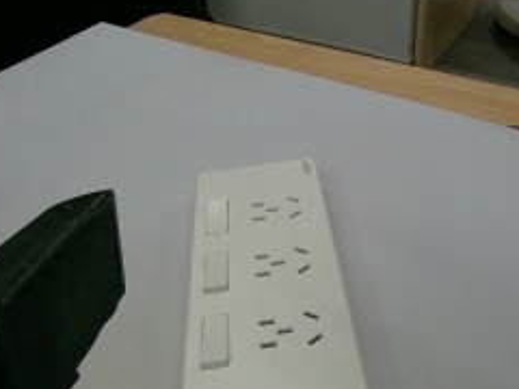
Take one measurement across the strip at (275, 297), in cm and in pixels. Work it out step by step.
Real size ~ 8.5 cm
Endpoints: (191, 297), (347, 297)
Apparent size = 347 - 191 = 156 px
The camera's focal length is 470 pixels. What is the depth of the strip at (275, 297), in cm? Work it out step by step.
Depth = focal length * real size / apparent size = 470 * 8.5 / 156 = 25.6 cm
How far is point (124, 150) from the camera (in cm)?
41.3
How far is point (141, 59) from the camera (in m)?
0.548
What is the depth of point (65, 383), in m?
0.073
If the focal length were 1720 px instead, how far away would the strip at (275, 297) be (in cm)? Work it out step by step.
Depth = focal length * real size / apparent size = 1720 * 8.5 / 156 = 93.7 cm
